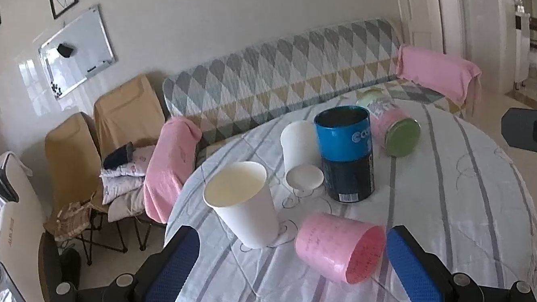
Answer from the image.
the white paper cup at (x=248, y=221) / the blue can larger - the blue can
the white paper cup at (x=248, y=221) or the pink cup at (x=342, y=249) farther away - the white paper cup
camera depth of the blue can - 25 centimetres
